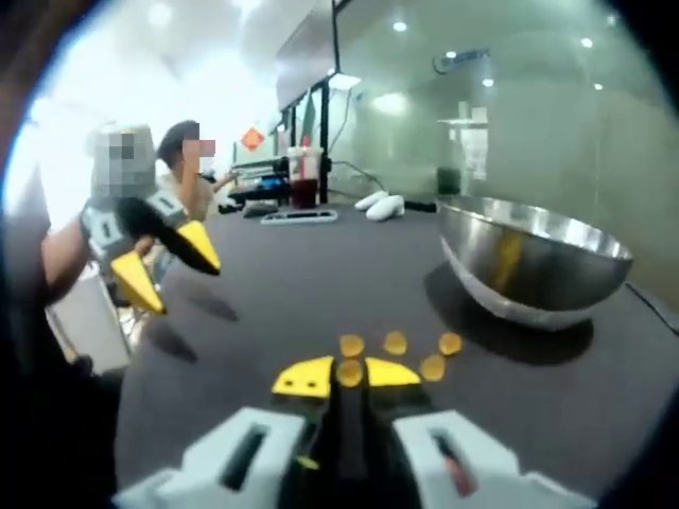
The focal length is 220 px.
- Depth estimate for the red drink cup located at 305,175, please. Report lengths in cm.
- 60.2 centimeters, roughly.
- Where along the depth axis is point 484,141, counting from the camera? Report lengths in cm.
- 48.5 centimeters.
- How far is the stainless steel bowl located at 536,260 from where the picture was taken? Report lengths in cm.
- 8.4 centimeters.
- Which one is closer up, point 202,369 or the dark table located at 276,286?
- Point 202,369 is closer.
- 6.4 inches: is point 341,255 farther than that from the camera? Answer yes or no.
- yes
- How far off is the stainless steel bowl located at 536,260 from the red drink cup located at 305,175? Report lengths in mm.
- My estimate is 610 millimeters.
